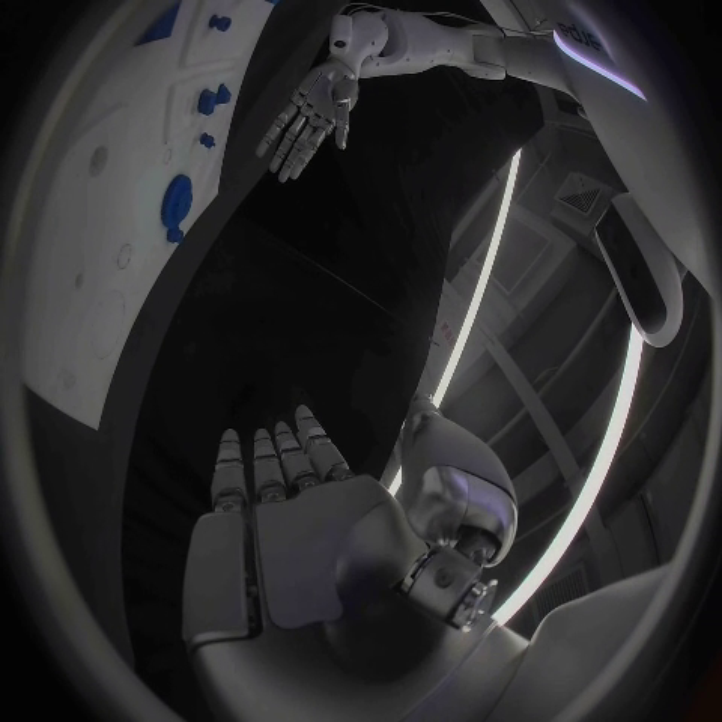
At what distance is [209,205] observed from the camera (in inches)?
11.90

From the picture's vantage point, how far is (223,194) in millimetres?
342

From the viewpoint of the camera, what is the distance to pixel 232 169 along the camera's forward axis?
0.318m

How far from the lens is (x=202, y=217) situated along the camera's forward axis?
294 mm
